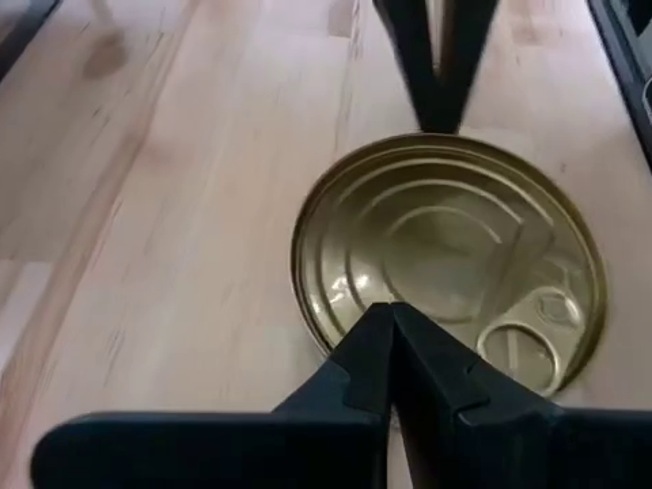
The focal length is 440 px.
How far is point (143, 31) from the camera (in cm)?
19.9
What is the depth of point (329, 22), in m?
0.212
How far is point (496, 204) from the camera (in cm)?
11.9
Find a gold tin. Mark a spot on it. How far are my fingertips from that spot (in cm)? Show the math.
Where the fingertips would meet: pixel (393, 325), depth ≈ 11.0 cm
Gold tin: pixel (439, 228), depth ≈ 11.7 cm
Ahead = object depth - fingertip depth = 11.7 - 11.0 = 0.7 cm
Right of the fingertips ≈ 1.3 cm
Down from the fingertips ≈ -2.4 cm
Total distance = √(ahead² + right² + down²) = √(0.7² + 1.3² + (-2.4)²) = 2.8 cm
